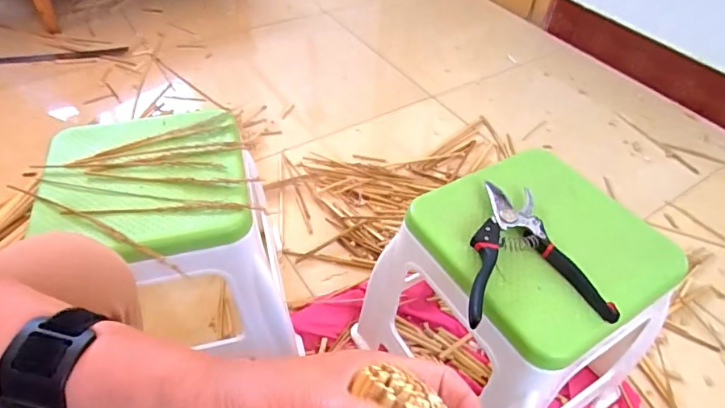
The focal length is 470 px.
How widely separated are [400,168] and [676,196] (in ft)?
2.063

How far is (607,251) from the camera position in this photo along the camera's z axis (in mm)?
521

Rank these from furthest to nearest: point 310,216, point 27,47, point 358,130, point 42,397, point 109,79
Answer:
point 27,47 → point 109,79 → point 358,130 → point 310,216 → point 42,397

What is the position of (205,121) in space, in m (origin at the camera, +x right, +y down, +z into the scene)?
(-0.214, -0.113, 0.643)

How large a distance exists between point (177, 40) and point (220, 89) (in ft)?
0.677

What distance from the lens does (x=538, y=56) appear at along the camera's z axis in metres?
1.490

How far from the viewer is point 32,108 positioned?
47.70 inches

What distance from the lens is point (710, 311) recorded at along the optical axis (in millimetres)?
849

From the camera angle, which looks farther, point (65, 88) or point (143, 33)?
point (143, 33)

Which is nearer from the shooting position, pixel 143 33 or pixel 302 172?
pixel 302 172

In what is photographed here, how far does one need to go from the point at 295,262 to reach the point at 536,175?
1.585ft

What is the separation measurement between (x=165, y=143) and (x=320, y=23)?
3.300 ft

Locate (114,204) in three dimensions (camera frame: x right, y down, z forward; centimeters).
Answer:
(-28.8, 0.0, 54.6)

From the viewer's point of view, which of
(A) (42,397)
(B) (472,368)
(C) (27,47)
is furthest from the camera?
(C) (27,47)

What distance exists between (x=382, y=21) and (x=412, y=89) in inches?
16.87

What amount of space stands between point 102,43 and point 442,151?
3.514 ft

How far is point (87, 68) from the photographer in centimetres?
130.2

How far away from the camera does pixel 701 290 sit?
0.874m

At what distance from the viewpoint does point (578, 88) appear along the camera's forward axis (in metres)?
1.361

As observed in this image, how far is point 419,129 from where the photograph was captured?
1.177m

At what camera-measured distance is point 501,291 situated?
18.76 inches

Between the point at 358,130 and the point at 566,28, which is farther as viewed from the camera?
the point at 566,28

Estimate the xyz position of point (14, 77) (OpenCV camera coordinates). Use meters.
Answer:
(-0.937, -0.340, 1.268)
